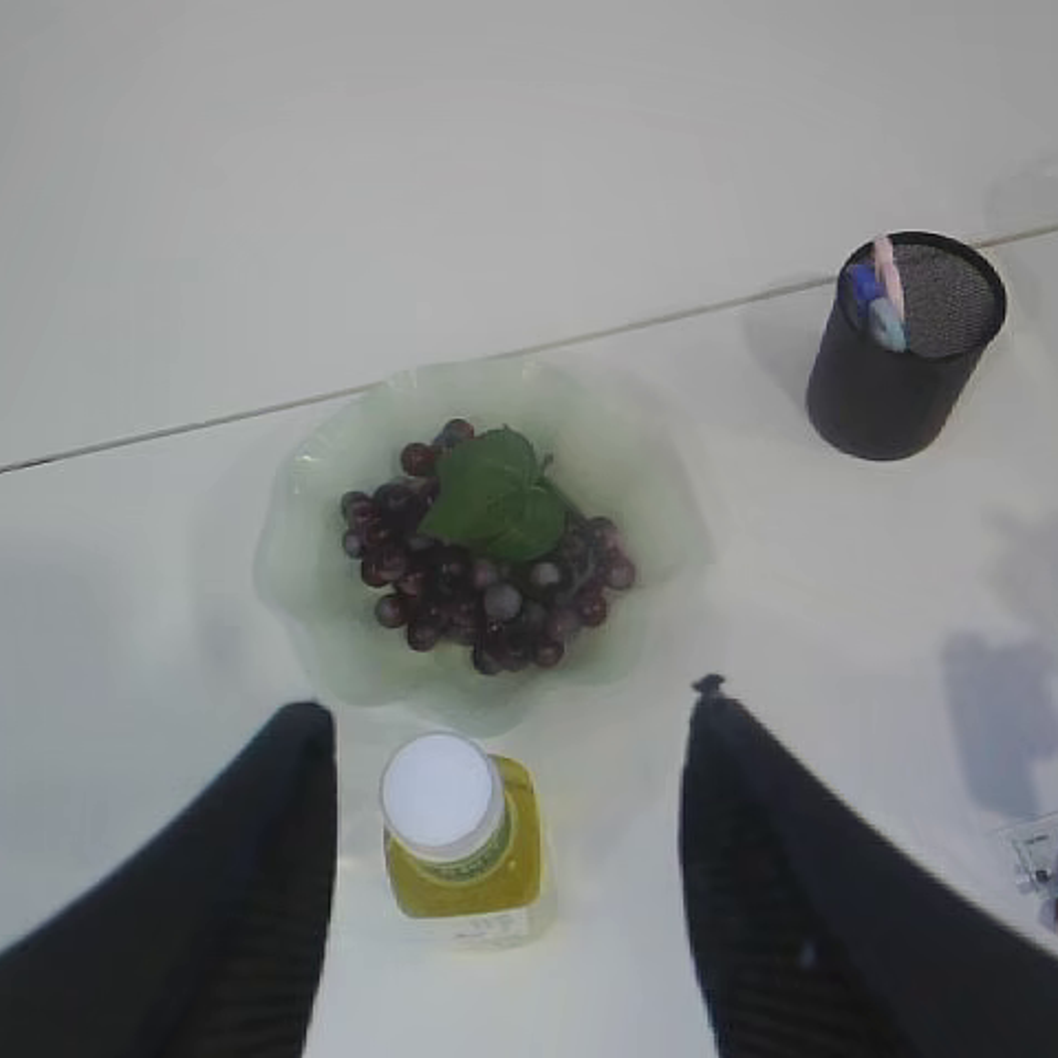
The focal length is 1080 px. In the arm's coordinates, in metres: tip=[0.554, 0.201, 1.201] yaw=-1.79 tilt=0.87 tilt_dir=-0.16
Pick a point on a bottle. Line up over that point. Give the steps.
Bottle: pixel (466, 858)
Going straight down, the gripper lands at: (564, 1016)
Gap right in the image ≈ -0.028 m
Gap up in the image ≈ 0.036 m
Image right, in the arm's axes = (cos(yaw), sin(yaw)) = (cos(-1.79), sin(-1.79)) = (-0.217, -0.976)
Image up, in the arm's axes = (-sin(yaw), cos(yaw)) = (0.976, -0.217)
Move = gap right × image right + gap up × image up = -0.028 × (-0.217, -0.976) + 0.036 × (0.976, -0.217) = (0.041, 0.020) m
New position = tip + move = (0.554, 0.201) + (0.041, 0.020) = (0.595, 0.221) m
Distance to move = √(0.041² + 0.020²) = 0.046 m
Lined up before moving (within 0.02 m)? 0.046 ≥ 0.02, so no
